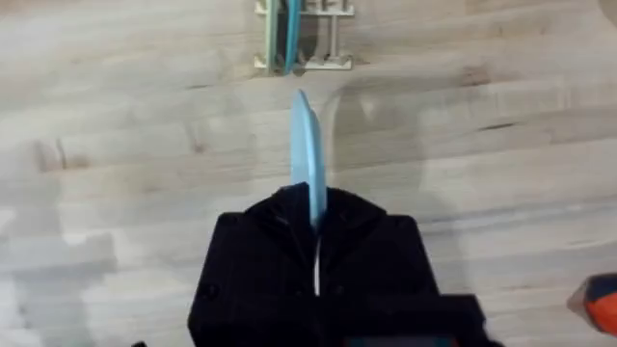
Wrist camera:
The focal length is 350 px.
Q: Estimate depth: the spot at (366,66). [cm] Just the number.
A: 46.9
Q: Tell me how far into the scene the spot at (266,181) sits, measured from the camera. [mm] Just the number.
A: 492
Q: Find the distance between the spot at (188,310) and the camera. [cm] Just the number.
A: 52.1
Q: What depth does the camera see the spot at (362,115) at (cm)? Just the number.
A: 47.6
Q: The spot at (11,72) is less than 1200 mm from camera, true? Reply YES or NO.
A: YES
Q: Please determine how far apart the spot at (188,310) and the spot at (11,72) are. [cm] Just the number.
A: 42.1
